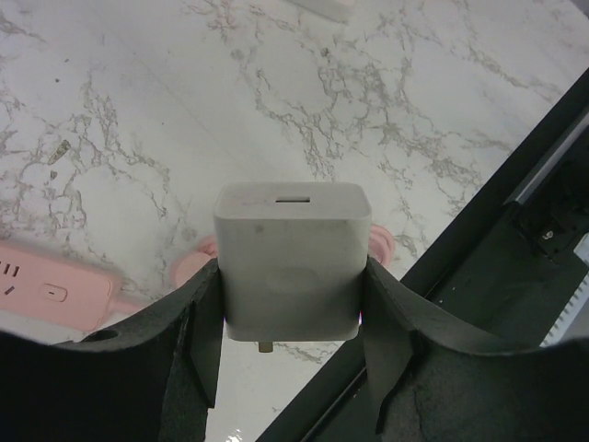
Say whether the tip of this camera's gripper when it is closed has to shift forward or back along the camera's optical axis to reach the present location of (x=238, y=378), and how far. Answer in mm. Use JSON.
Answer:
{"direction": "forward", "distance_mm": 155}

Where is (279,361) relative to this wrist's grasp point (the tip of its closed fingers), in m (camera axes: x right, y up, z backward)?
(-0.016, -0.103, -0.165)

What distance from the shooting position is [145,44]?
35.6 cm

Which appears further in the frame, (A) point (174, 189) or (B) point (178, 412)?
(A) point (174, 189)

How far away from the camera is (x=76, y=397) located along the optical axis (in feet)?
0.162

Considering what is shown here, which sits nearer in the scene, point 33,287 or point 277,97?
point 33,287

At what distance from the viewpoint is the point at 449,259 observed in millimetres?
373

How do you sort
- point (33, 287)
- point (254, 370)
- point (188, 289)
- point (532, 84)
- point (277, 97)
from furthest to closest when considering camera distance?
1. point (532, 84)
2. point (277, 97)
3. point (254, 370)
4. point (33, 287)
5. point (188, 289)

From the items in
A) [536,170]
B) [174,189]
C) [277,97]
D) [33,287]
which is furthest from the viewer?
[536,170]

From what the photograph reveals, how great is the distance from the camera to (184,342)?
84mm

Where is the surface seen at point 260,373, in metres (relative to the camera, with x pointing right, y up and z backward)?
(-0.034, -0.130, -0.309)

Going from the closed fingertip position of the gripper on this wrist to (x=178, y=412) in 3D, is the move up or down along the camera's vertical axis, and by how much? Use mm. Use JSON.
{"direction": "down", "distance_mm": 24}

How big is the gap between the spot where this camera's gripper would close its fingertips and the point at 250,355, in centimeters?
19.2

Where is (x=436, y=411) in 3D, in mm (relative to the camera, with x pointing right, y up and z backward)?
(25, -35, -65)

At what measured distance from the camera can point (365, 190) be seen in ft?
1.206

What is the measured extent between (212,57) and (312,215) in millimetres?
314

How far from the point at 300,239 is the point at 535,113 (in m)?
0.452

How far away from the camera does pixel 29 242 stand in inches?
11.64

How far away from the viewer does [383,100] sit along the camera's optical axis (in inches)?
15.62

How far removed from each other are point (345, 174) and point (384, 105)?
9.7 cm

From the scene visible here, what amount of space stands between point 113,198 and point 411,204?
0.287 m

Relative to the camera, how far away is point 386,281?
0.113 m

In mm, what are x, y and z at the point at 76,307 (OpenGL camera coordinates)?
(-166, -63, -266)

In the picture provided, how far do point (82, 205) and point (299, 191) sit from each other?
0.257 metres

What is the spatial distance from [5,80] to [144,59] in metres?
0.121

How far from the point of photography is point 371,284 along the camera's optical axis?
0.120m

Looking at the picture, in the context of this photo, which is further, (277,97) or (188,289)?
(277,97)
